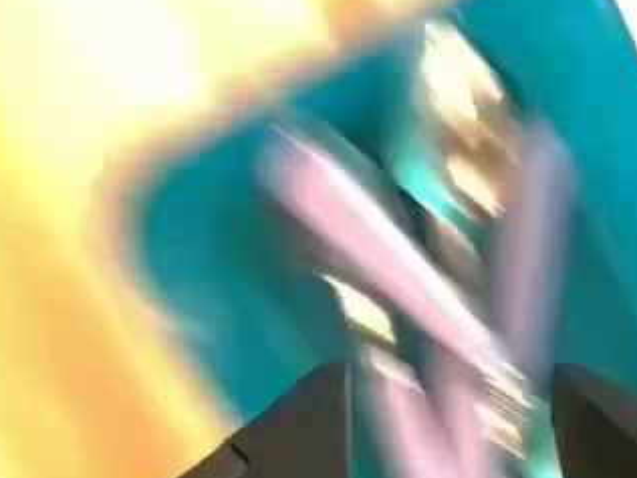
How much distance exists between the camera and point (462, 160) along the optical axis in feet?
0.682

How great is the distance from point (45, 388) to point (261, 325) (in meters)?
0.076

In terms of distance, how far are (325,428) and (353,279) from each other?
0.139 meters

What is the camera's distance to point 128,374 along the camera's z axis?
22.9cm

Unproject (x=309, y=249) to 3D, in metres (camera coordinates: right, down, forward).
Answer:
(-0.002, 0.003, 0.219)

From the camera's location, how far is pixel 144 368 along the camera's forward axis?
0.228 meters

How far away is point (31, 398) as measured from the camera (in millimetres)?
232

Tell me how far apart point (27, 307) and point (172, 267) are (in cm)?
5.0

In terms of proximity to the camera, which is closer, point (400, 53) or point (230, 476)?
point (230, 476)

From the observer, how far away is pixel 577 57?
0.676 ft

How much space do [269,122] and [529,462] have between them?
0.480ft

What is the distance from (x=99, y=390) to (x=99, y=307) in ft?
0.094

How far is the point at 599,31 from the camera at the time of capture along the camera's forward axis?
205mm

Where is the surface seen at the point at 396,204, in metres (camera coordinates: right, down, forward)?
(0.026, -0.011, 0.213)

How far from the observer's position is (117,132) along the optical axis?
0.727 feet

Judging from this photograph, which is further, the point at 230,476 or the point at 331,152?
the point at 331,152

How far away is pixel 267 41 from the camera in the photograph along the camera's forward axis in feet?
0.705

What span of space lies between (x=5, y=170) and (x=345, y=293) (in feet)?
0.383

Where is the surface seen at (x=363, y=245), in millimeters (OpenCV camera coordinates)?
(15, 2, 211)

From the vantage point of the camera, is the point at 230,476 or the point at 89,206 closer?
the point at 230,476

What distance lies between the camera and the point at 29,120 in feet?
0.733
